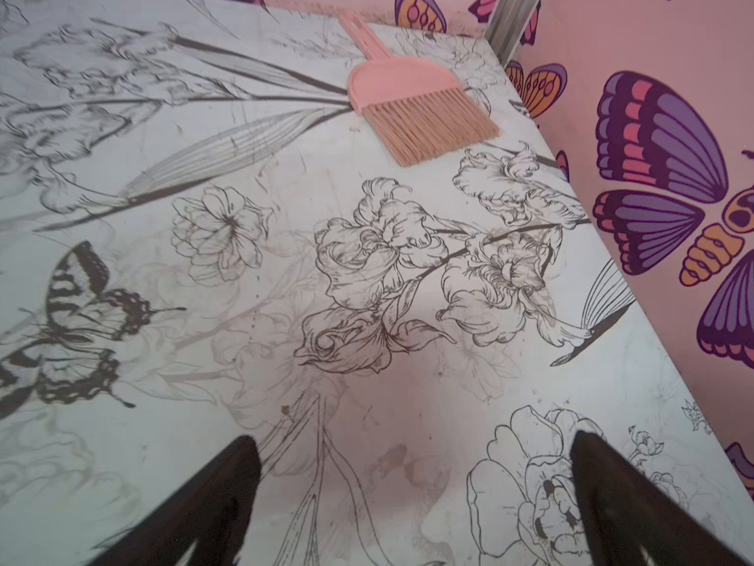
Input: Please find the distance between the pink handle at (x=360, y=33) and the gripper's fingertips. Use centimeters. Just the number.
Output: 36.8
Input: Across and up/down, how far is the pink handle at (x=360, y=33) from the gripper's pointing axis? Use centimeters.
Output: 6.0 to the left, 13.5 up
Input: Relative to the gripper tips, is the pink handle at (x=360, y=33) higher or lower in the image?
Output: higher
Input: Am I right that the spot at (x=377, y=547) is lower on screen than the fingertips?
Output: yes
